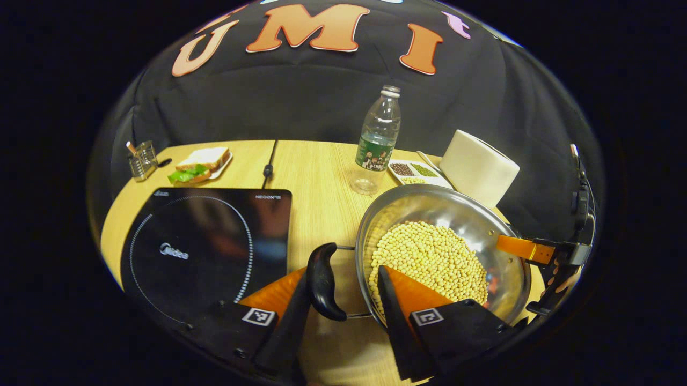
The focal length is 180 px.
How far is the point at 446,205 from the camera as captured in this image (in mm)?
215

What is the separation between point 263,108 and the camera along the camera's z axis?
1.394 feet

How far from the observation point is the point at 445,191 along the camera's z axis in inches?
8.39

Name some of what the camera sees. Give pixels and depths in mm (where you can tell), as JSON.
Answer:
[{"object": "black induction cooktop", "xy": [198, 246]}, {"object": "steel pot", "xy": [456, 215], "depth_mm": 214}, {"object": "sandwich plate", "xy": [198, 166], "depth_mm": 247}, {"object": "plastic bottle", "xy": [377, 141], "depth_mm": 229}, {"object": "white toaster", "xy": [477, 174], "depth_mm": 272}, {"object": "metal holder", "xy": [140, 161]}]

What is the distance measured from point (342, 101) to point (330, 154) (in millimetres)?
225

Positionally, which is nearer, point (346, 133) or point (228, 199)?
point (228, 199)

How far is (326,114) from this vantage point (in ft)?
1.581

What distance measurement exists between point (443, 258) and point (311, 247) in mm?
173

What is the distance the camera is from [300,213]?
0.242 m

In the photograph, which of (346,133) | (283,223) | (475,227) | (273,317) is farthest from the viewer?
(346,133)

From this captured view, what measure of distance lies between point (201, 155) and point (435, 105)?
0.738 meters

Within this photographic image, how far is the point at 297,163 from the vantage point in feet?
1.161

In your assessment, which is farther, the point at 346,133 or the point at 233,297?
the point at 346,133

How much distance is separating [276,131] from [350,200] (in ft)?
1.299

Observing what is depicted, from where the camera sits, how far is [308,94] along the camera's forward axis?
42.5 centimetres

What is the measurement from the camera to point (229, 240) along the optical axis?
138 mm

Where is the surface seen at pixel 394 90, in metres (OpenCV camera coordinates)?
(0.068, -0.161, 0.183)

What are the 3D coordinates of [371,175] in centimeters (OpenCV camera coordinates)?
(4.3, -3.8, 26.8)
